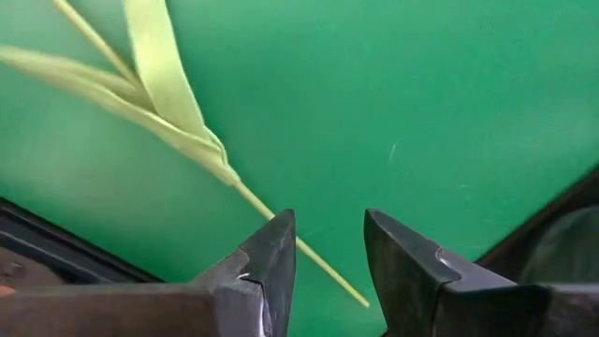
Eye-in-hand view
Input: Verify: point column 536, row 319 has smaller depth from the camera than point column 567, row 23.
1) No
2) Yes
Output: 2
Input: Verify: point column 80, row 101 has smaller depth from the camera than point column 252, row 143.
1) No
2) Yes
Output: 2
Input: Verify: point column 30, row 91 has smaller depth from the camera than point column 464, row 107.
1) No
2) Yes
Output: 2
